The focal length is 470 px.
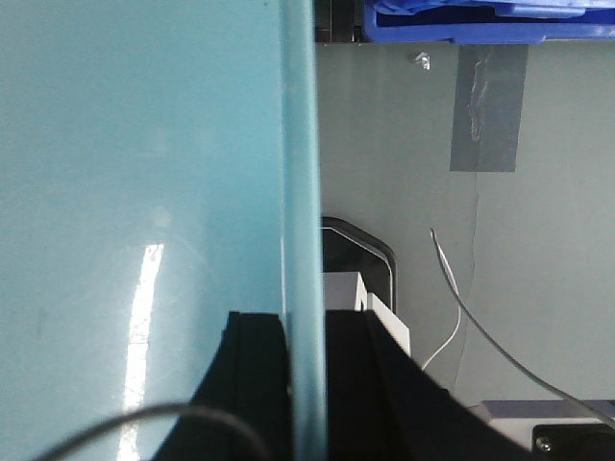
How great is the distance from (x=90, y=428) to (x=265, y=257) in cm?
9.2

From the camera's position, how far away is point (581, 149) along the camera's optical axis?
3.359ft

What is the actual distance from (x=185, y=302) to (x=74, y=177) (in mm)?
61

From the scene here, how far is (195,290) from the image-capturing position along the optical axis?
17.9 cm

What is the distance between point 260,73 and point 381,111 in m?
0.868

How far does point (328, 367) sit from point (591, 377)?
152.4cm

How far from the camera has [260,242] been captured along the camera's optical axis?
7.11 inches

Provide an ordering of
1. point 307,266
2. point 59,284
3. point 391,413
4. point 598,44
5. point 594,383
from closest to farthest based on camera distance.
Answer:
point 391,413 → point 307,266 → point 59,284 → point 598,44 → point 594,383

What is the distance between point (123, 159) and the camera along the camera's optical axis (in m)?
0.174

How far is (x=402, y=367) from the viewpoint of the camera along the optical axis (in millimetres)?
84

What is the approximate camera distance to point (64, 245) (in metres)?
0.175

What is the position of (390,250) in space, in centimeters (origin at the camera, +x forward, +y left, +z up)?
(123.5, -21.8, -9.2)

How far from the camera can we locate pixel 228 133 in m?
0.176

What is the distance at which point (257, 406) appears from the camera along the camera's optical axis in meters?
0.077

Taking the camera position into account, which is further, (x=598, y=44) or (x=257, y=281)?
(x=598, y=44)

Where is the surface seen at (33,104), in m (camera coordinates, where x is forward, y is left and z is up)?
(0.172, 0.098, 0.040)

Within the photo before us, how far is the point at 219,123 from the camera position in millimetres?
175

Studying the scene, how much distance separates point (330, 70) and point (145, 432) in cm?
120.4

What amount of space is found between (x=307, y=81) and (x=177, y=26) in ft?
0.283

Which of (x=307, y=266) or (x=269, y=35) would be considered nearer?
(x=307, y=266)

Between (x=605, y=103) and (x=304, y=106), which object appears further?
(x=605, y=103)

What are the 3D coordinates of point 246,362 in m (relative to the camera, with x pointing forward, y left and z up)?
(0.086, 0.011, -0.027)

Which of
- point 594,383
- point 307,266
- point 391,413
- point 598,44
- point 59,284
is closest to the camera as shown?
point 391,413
